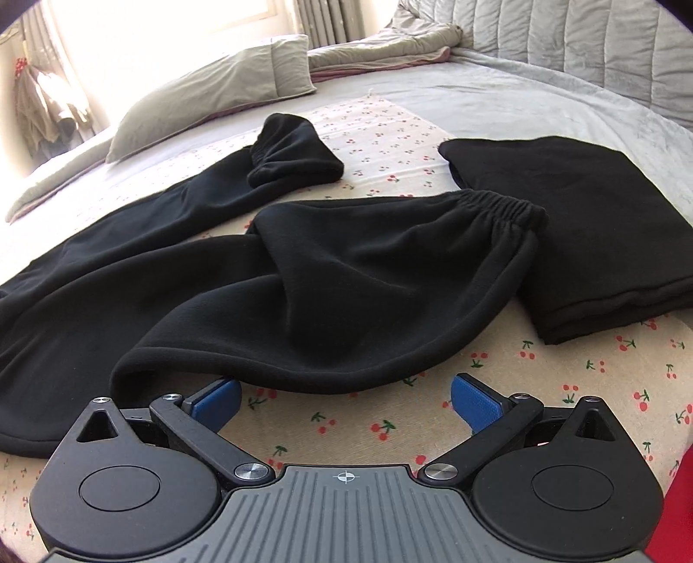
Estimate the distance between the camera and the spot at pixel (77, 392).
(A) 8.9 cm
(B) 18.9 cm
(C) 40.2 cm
(B)
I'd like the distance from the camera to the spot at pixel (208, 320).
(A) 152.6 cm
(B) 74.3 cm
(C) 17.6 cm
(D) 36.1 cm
(C)
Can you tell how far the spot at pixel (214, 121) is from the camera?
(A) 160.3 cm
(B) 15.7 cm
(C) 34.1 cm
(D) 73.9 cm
(D)
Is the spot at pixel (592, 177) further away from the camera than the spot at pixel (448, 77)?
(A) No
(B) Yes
(A)
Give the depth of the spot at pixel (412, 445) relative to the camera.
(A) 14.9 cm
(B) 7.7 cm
(A)
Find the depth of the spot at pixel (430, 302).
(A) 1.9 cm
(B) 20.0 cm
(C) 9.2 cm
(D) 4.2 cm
(B)
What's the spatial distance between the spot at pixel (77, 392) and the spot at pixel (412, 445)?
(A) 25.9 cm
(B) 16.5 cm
(A)
